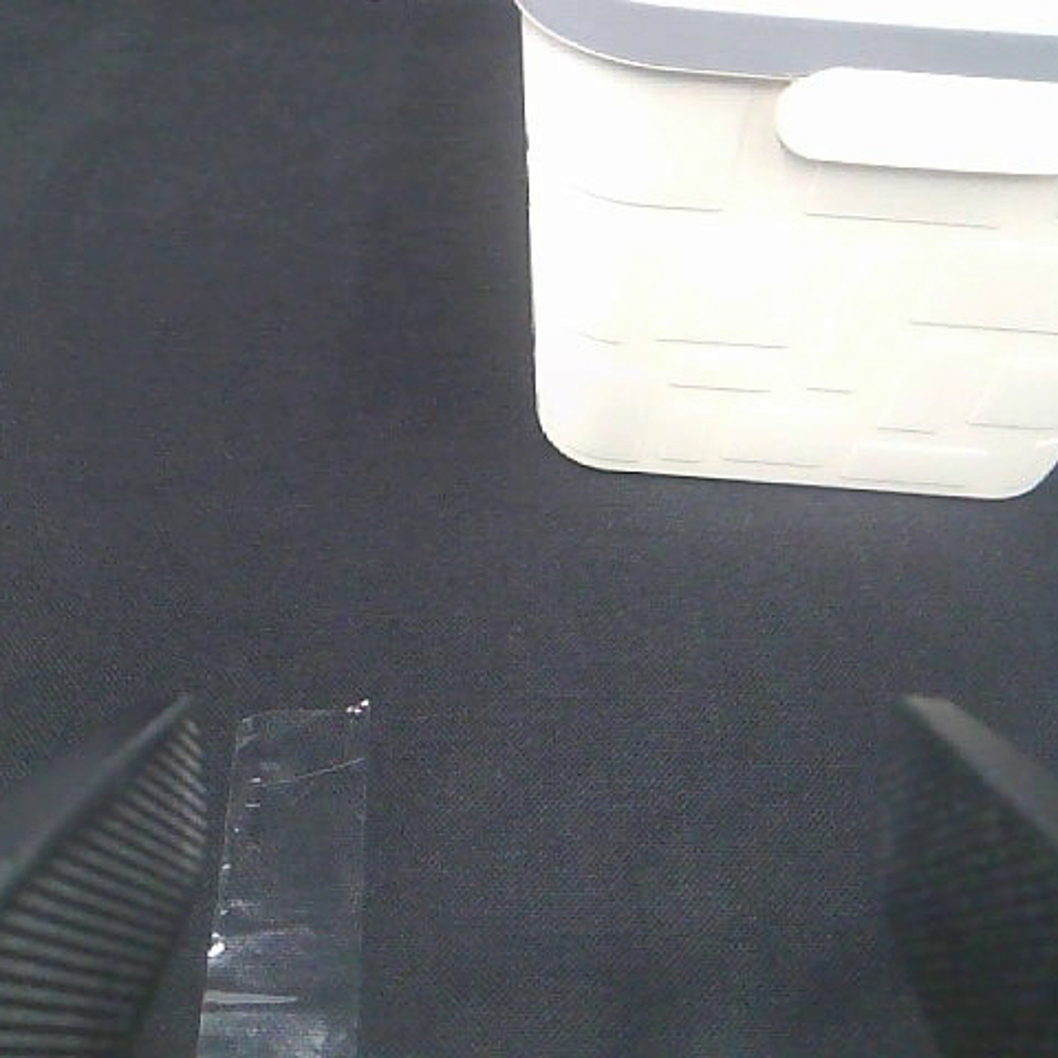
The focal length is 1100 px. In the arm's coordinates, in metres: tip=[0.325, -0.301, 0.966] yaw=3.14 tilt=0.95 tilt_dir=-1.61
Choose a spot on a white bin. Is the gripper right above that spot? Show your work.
White bin: at (851, 265)
Spot straight below the gripper: below the image
Gap right in the image ≈ 0.110 m
Gap up in the image ≈ 0.211 m
Image right, in the arm's axes = (cos(yaw), sin(yaw)) = (cos(3.14), sin(3.14)) = (-1.000, 0.002)
Image up, in the arm's axes = (-sin(yaw), cos(yaw)) = (-0.002, -1.000)
Move = gap right · image right + gap up · image up = 0.110 · (-1.000, 0.002) + 0.211 · (-0.002, -1.000) = (-0.110, -0.211) m
New position = tip + move = (0.325, -0.301) + (-0.110, -0.211) = (0.215, -0.512) m
Distance to move = √((-0.110)² + (-0.211)²) = 0.238 m
Lined up (within 0.02 m)? 0.238 ≥ 0.02, so no
